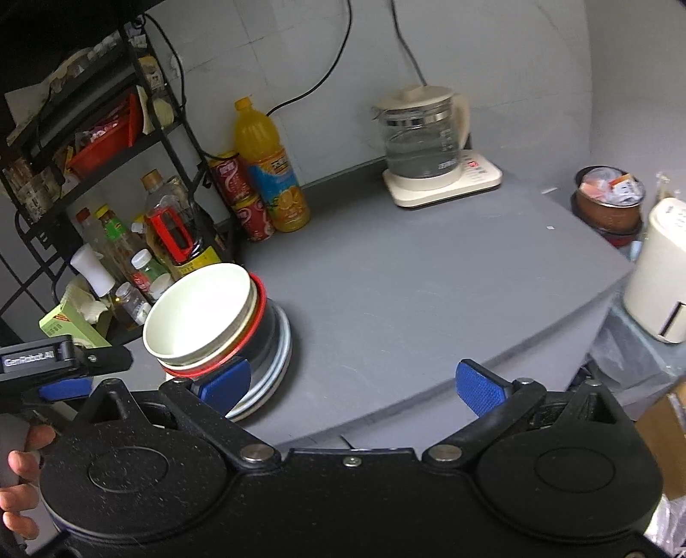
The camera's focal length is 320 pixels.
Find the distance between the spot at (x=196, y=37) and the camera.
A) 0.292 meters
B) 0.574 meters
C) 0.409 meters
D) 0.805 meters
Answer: C) 0.409 meters
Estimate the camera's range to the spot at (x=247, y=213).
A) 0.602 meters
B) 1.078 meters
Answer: A) 0.602 meters
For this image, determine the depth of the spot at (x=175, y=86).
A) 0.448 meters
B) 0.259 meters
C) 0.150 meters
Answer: A) 0.448 meters
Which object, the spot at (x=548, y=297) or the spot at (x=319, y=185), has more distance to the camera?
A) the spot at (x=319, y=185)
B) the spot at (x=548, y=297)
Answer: A) the spot at (x=319, y=185)
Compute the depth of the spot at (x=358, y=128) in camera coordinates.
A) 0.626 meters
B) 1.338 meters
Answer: A) 0.626 meters
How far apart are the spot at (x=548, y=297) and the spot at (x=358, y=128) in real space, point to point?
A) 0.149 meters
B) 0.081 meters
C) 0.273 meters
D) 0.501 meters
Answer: D) 0.501 meters
